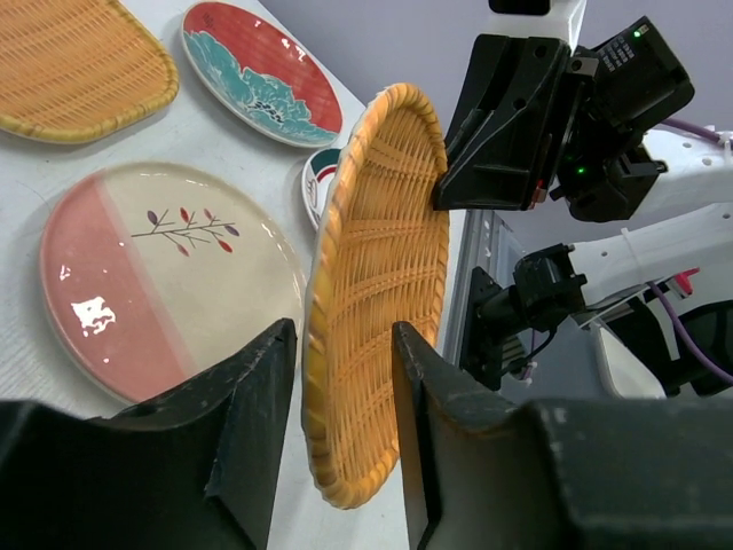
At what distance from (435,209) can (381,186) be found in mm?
61

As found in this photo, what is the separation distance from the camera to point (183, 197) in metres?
0.373

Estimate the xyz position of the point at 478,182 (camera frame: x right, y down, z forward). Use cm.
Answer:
(7.0, -5.6, 26.2)

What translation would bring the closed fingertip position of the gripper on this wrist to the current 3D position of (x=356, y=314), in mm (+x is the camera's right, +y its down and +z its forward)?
(5, -2, 41)

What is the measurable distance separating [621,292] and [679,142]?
20.4cm

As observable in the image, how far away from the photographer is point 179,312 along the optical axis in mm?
325

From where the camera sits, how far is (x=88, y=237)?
30.3cm

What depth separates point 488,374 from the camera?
57.6 cm

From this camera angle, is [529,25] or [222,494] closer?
[222,494]

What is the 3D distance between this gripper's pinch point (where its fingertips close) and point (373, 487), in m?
0.081

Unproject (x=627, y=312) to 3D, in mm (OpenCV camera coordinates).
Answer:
(741, 90, 1226)

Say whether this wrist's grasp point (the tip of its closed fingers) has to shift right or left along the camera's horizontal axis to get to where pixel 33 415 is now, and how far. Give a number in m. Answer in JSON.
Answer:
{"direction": "left", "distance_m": 0.019}

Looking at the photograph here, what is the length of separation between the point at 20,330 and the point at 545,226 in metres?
0.813

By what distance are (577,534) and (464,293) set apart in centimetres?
62.3

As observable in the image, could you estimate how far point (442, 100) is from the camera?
739mm

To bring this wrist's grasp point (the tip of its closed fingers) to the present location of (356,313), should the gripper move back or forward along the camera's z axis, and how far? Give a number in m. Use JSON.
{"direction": "forward", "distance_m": 0.041}

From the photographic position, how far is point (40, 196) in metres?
0.317

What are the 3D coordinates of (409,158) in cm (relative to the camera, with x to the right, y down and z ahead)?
(2.4, -5.5, 20.7)

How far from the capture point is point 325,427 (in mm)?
131

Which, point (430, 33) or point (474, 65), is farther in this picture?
point (430, 33)

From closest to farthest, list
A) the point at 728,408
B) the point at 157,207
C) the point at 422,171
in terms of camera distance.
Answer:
the point at 728,408 → the point at 422,171 → the point at 157,207

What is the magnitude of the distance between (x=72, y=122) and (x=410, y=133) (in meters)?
0.287

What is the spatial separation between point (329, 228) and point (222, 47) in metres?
0.501

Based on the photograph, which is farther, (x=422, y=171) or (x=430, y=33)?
(x=430, y=33)

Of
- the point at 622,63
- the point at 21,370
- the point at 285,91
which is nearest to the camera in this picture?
the point at 21,370

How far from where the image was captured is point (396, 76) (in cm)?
73.2

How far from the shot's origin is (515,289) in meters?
0.586
